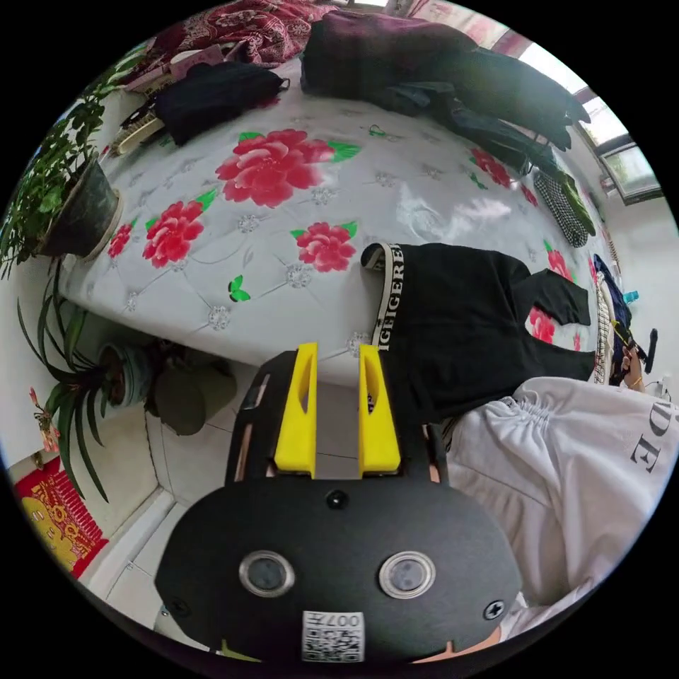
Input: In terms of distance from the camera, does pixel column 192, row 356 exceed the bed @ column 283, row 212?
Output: Yes.
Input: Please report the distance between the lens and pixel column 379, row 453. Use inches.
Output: About 2.5 in.
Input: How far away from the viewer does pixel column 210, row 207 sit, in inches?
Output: About 8.4 in.
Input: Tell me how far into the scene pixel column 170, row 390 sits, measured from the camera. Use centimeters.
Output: About 54.6 cm.
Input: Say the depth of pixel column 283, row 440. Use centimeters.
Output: About 6.7 cm.
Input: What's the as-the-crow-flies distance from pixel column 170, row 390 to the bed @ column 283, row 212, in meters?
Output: About 0.712 m.
